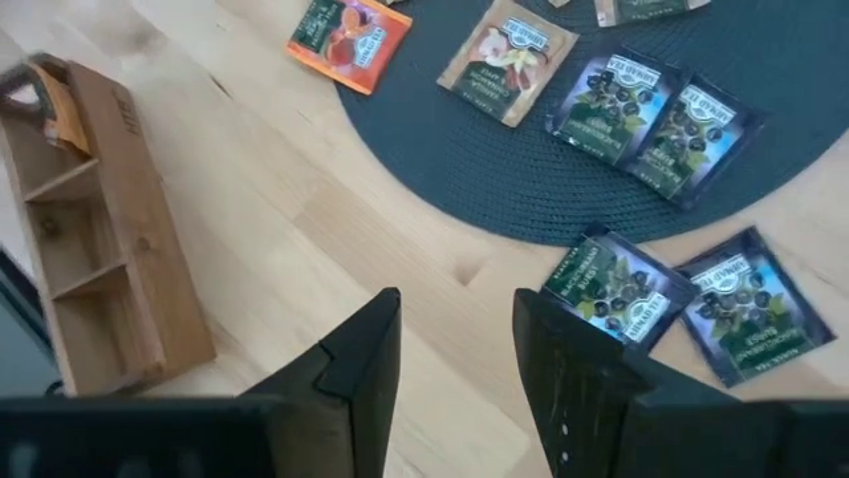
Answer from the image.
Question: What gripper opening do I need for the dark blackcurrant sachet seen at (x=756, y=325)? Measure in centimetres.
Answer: 6.6 centimetres

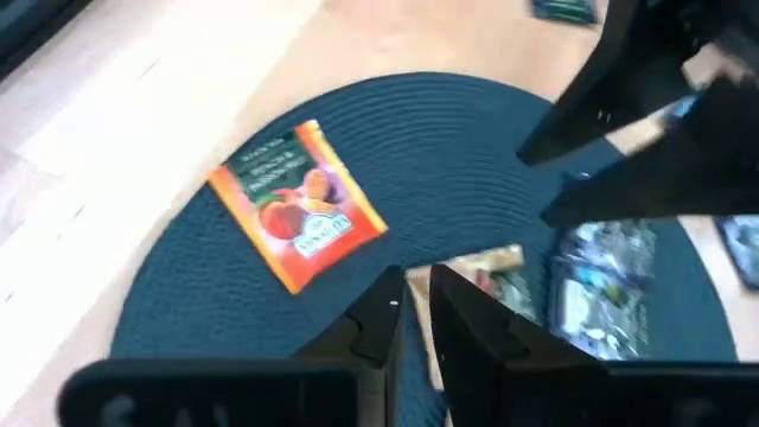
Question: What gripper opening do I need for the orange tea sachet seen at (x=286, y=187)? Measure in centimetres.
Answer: 6.6 centimetres

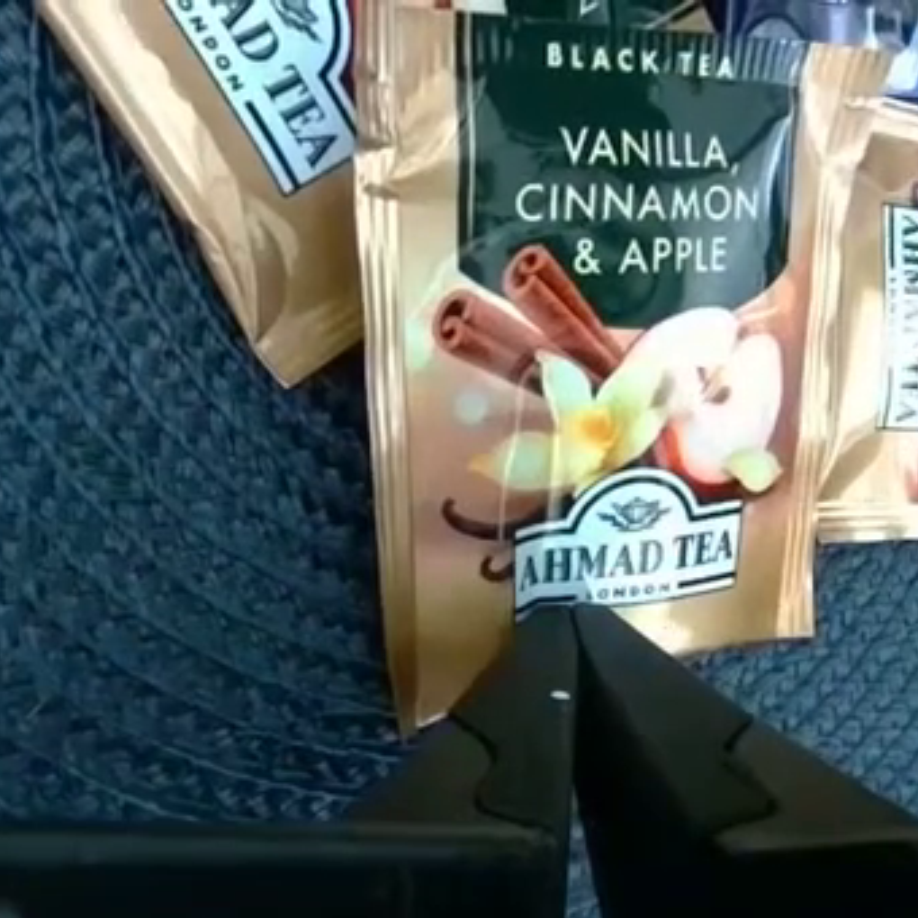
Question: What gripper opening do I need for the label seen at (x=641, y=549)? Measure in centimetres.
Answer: 1.6 centimetres

